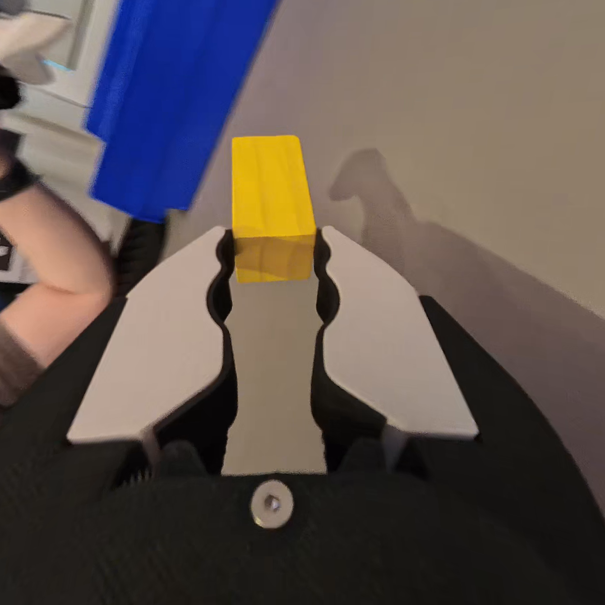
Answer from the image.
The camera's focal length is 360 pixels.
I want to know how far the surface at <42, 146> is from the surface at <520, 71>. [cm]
about 296 centimeters
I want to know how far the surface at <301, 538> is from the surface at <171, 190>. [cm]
about 36 centimeters
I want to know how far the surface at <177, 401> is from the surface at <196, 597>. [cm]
about 3 centimeters
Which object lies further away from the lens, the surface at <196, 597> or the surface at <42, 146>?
the surface at <42, 146>
